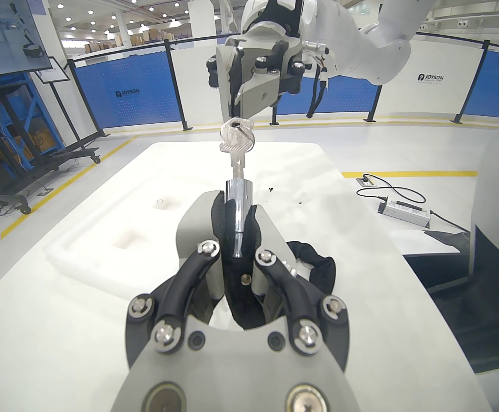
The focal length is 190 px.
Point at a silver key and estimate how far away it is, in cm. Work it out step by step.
Position in the image: (236, 133)
Edge pixels: (237, 117), (237, 178)
Size in the image = 178 − 117 = 61 px
Real size ≈ 4.2 cm
Distance = focal length × real size ÷ size in the image = 190 × 4.2 ÷ 61 = 13.1 cm
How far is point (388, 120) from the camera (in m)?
2.785
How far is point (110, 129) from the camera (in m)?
3.166
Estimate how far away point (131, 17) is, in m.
3.471
